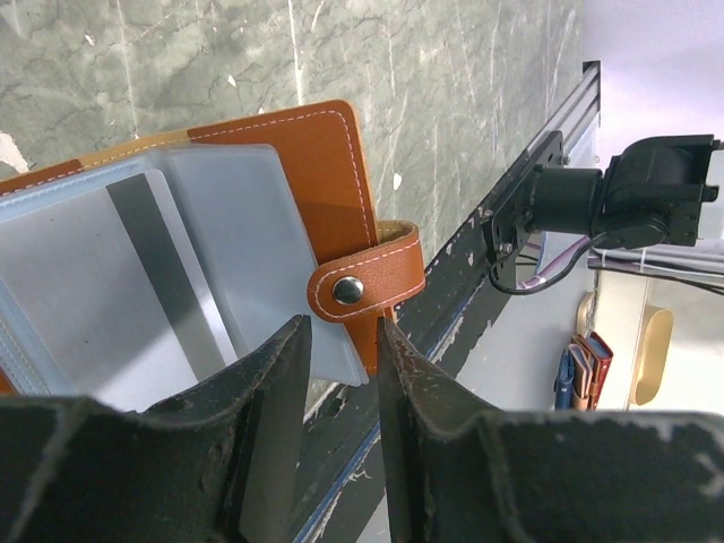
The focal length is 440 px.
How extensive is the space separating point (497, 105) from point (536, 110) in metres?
0.10

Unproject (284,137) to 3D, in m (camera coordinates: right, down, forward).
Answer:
(-0.023, -0.042, 0.134)

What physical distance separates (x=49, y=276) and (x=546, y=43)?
1.592ft

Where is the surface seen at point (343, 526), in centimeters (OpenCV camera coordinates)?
(-1.1, 15.9, 27.7)

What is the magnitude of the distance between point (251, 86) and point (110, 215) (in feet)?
0.28

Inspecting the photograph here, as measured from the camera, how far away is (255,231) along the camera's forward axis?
145 mm

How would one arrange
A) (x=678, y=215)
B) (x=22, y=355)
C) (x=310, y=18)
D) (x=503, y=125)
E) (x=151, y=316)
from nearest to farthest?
(x=22, y=355) → (x=151, y=316) → (x=310, y=18) → (x=678, y=215) → (x=503, y=125)

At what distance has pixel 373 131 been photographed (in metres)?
0.25

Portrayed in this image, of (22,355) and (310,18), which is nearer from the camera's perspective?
(22,355)

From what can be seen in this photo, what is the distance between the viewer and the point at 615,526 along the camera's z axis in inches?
1.16

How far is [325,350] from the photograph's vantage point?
0.515 ft

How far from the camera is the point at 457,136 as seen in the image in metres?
0.33

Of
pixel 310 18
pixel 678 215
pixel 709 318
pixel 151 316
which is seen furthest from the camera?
pixel 709 318

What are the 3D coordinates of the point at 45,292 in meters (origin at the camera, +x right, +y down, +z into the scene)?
(-0.090, 0.005, 0.125)

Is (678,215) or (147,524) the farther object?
(678,215)

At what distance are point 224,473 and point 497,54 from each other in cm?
38.5

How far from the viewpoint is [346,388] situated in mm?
268

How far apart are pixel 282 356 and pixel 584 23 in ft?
2.19

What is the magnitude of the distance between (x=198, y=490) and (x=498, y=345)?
1.420 feet

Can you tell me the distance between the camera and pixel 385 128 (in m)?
0.26

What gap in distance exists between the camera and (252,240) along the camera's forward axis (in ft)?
0.48

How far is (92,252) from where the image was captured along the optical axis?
0.13 m

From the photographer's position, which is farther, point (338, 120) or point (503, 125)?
point (503, 125)
